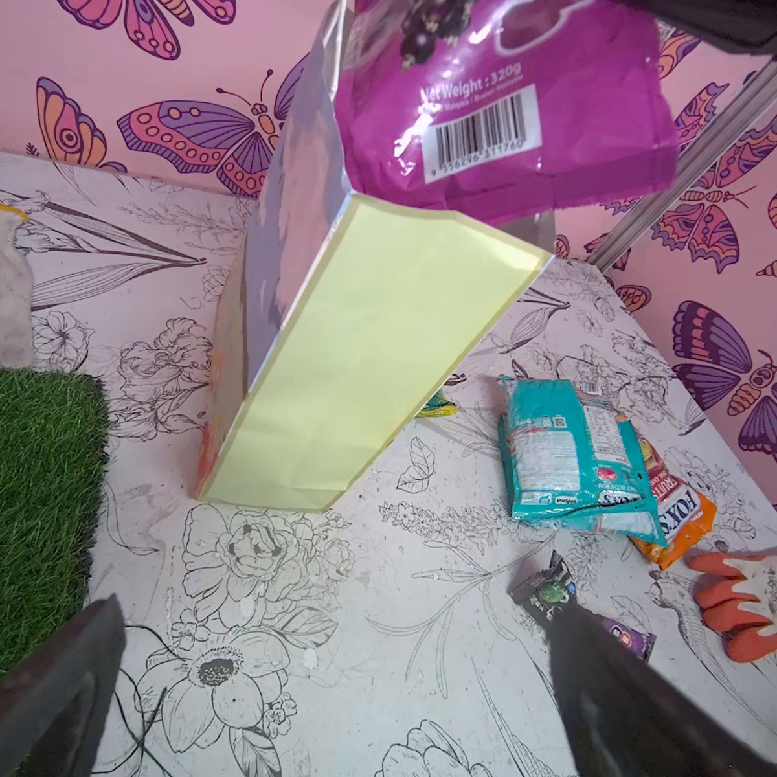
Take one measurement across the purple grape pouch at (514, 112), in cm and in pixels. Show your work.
True span ≈ 13.2 cm
Edge pixels: (336, 112), (669, 112)
Span in pixels = 669 − 336 = 333 px
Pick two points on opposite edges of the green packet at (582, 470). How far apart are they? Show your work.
True span ≈ 14.0 cm
Edge pixels: (578, 529), (588, 392)
Span in pixels = √((588 − 578)² + (529 − 392)²) = 137 px
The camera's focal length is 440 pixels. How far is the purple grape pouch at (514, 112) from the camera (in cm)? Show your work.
Distance = focal length × true span ÷ span in pixels = 440 × 13.2 ÷ 333 = 17.4 cm
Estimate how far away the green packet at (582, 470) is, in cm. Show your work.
Distance = focal length × true span ÷ span in pixels = 440 × 14.0 ÷ 137 = 45.0 cm
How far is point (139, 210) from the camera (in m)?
0.519
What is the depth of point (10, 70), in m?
0.470
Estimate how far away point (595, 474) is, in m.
0.438
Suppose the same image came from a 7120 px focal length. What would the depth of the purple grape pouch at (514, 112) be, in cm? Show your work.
Distance = focal length × true span ÷ span in pixels = 7120 × 13.2 ÷ 333 = 282.2 cm
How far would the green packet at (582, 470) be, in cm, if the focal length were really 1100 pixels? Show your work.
Distance = focal length × true span ÷ span in pixels = 1100 × 14.0 ÷ 137 = 112.4 cm
